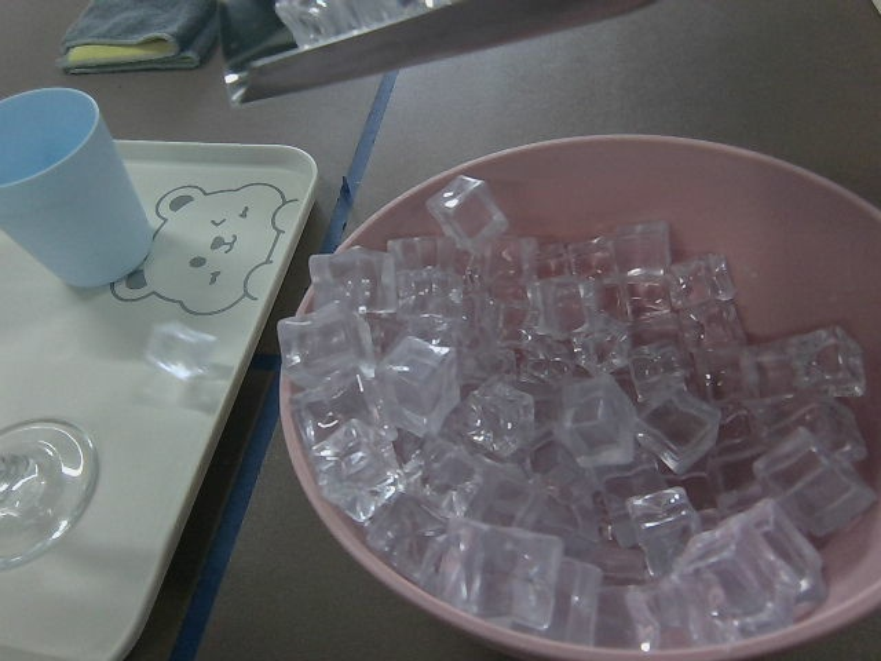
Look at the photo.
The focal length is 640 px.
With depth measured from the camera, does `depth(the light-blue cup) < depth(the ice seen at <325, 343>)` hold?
No.
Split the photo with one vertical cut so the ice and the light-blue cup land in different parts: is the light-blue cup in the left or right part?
Left.
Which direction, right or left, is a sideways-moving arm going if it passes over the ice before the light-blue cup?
Left.
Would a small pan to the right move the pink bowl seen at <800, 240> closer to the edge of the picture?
No.
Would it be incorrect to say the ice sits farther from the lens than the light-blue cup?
Yes.
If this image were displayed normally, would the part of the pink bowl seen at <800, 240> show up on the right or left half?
Right.
